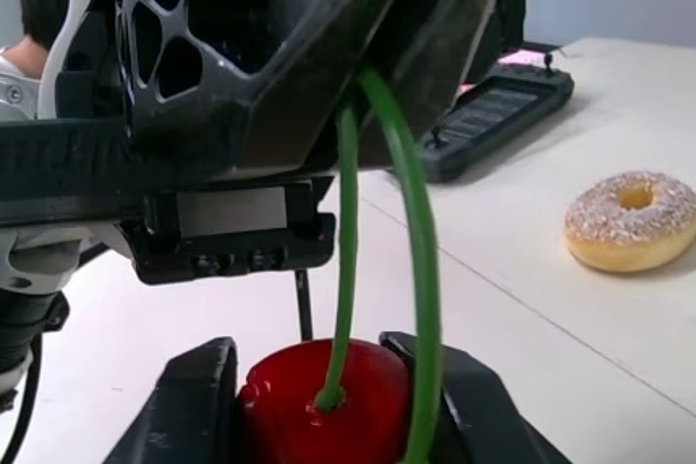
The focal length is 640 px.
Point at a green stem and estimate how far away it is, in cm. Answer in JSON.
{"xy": [329, 398], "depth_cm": 7.4}
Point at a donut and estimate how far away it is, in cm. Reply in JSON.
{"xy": [635, 220], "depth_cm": 38.8}
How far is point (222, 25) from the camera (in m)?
0.067
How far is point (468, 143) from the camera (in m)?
0.566
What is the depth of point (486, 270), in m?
0.448
